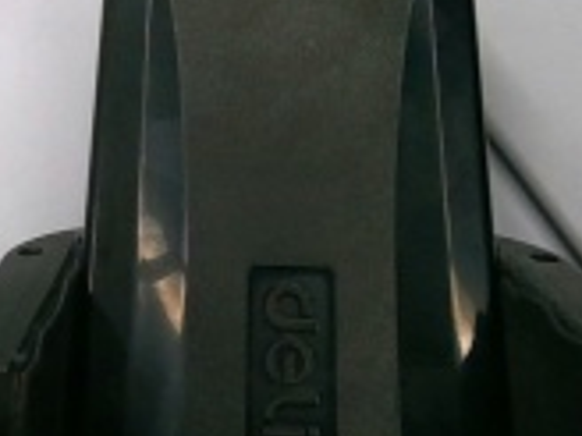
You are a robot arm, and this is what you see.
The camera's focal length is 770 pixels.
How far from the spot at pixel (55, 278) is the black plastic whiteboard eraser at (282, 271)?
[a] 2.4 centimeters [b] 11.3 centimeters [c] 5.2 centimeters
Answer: [a] 2.4 centimeters
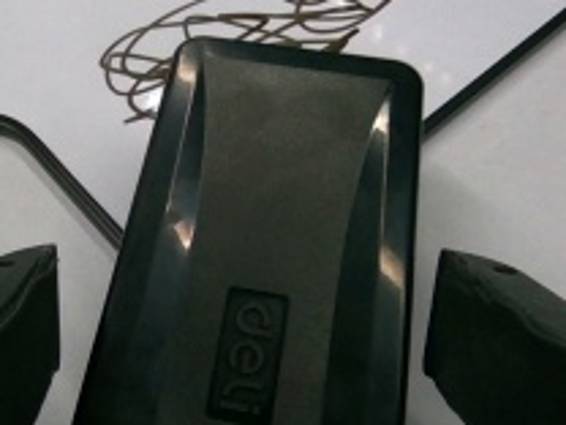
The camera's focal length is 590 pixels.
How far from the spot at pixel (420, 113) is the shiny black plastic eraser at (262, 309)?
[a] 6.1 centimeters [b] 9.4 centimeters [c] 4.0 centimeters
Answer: [c] 4.0 centimeters
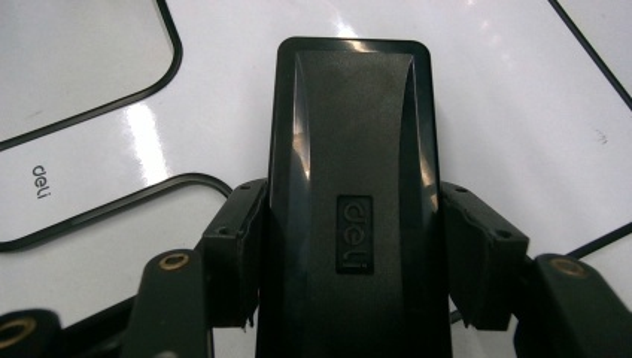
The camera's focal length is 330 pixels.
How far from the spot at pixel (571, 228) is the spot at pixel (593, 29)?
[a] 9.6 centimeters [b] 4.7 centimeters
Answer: [a] 9.6 centimeters
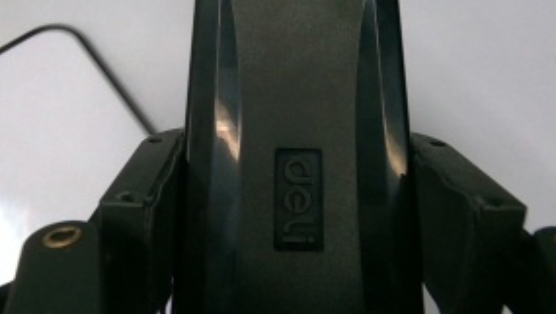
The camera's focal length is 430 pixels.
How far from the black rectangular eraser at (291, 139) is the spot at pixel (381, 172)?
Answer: 1.7 centimeters
